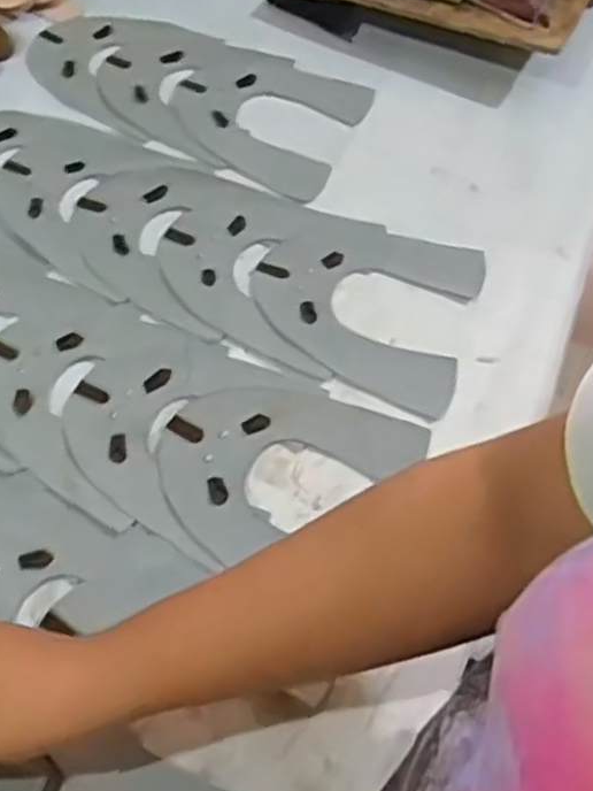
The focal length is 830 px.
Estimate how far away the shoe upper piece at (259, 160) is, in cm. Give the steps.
Endpoints: (170, 92), (328, 179)
Actual size ≈ 16.3 cm
Size in pixels = sqrt((328 - 170)^2 + (179 - 92)^2) = 180 px
Distance = focal length * actual size / size in pixels = 830 * 16.3 / 180 = 75.2 cm
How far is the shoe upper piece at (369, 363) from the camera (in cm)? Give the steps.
Endpoints: (259, 308), (456, 361)
Actual size ≈ 15.5 cm
Size in pixels = sqrt((456 - 259)^2 + (361 - 308)^2) = 204 px
Distance = focal length * actual size / size in pixels = 830 * 15.5 / 204 = 63.1 cm
